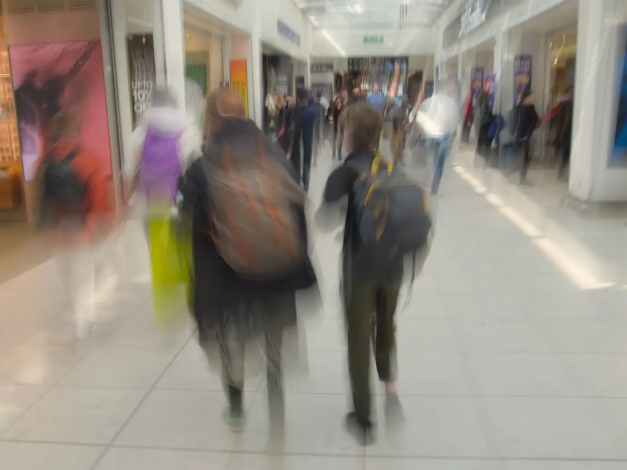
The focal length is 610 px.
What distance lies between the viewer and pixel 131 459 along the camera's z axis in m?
2.69

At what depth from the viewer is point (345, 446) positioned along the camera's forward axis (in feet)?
9.08

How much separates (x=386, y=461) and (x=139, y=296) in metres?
2.82

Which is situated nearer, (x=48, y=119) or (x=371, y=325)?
(x=371, y=325)

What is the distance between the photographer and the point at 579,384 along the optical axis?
329 centimetres

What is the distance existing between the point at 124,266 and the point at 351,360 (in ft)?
11.6

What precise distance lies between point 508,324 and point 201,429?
2228mm

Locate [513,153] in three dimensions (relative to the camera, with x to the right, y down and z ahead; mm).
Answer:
(3601, -1473, 11129)

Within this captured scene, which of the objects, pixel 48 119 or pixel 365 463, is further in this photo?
pixel 48 119

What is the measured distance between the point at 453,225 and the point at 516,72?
23.4 ft

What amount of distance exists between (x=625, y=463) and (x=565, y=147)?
8.30m

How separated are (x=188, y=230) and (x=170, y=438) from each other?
105cm

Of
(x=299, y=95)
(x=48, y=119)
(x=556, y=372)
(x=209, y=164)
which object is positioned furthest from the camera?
(x=299, y=95)

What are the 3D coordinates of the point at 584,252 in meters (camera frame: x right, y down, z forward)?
(2.56, 0.17, 5.87)

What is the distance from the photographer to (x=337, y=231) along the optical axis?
23.0ft

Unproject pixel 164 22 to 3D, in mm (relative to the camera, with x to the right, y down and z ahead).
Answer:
(-1869, -2661, 7660)

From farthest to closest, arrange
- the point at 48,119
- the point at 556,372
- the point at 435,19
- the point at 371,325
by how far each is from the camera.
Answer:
1. the point at 435,19
2. the point at 48,119
3. the point at 556,372
4. the point at 371,325

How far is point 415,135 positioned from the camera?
1192 cm

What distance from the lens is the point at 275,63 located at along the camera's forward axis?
794 inches

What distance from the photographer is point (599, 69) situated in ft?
24.0

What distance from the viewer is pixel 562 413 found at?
9.83 feet

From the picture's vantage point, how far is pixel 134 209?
5.47m

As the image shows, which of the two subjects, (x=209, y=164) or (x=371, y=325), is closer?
(x=209, y=164)
